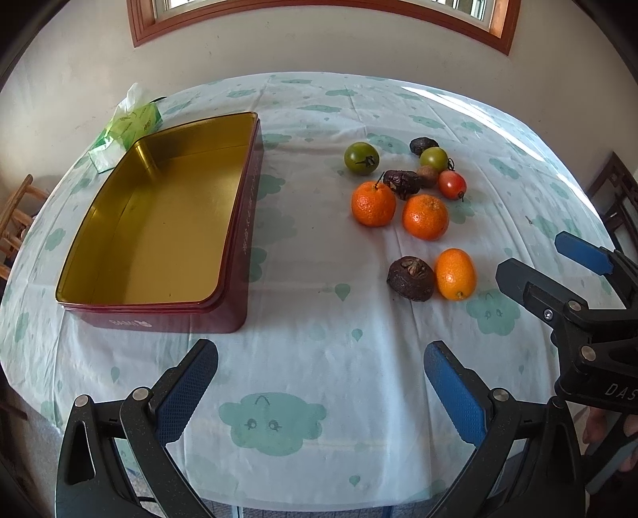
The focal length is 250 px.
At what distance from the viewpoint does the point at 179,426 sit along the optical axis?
0.211 ft

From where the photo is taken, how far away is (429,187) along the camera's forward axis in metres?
0.24

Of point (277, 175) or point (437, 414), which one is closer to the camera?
point (437, 414)

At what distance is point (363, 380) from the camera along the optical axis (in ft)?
0.48

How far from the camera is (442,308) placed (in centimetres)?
17.3

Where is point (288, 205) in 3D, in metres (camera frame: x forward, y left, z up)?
(0.222, 0.029, 0.060)

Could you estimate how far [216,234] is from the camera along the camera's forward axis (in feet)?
0.66

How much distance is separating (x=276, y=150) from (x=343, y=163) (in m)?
0.09

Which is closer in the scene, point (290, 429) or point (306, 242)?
point (290, 429)

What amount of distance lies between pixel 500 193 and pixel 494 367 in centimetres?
23.6

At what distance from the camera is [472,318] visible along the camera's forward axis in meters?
0.17

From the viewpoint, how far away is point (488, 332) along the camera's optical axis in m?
0.16

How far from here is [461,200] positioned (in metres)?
0.24

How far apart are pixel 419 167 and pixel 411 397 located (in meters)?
0.23

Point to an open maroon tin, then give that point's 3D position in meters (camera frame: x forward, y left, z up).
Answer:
(159, 223), at (0.209, 0.164, 0.047)

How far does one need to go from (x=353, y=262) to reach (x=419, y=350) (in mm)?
84

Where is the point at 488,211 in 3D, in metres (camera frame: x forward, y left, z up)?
(0.233, -0.197, 0.069)

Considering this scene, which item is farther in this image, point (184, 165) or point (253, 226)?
point (184, 165)
